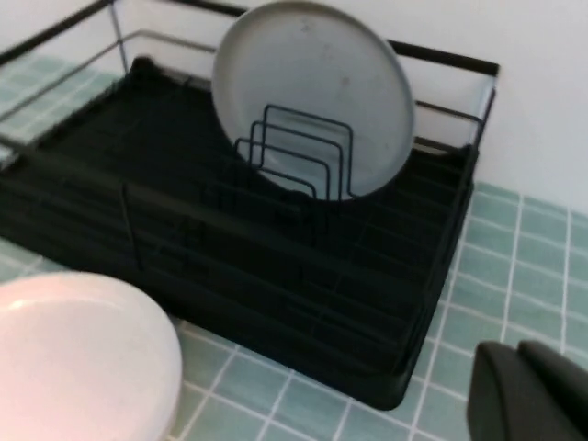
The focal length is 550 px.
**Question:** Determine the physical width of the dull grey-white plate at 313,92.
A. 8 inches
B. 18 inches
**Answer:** A

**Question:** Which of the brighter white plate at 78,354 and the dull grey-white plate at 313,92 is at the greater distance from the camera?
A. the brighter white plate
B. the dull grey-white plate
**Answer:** B

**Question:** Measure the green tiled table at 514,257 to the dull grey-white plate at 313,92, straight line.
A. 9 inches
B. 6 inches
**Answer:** A

